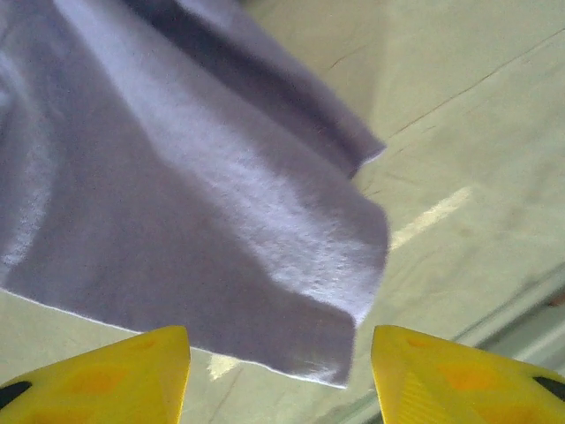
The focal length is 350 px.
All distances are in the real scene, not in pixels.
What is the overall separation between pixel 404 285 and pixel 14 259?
0.532 ft

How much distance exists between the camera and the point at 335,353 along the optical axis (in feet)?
0.477

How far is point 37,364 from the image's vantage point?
0.145 m

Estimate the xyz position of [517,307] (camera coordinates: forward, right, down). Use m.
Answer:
(0.157, 0.110, 0.043)

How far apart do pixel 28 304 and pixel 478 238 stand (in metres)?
0.195

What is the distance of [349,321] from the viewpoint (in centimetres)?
14.4

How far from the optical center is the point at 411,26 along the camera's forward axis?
140 millimetres

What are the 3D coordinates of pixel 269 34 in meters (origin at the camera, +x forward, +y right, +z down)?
(0.130, -0.003, -0.067)

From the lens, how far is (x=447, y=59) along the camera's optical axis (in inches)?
5.62

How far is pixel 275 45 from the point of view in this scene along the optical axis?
131 mm

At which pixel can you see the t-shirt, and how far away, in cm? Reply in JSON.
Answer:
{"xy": [202, 229], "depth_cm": 14.0}

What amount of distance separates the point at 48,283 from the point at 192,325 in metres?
0.060

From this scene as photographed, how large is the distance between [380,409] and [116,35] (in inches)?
7.51

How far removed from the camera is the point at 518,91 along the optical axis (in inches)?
5.77

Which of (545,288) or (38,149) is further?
(545,288)

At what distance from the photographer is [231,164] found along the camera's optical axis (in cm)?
12.9

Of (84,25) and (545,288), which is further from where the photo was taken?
(545,288)
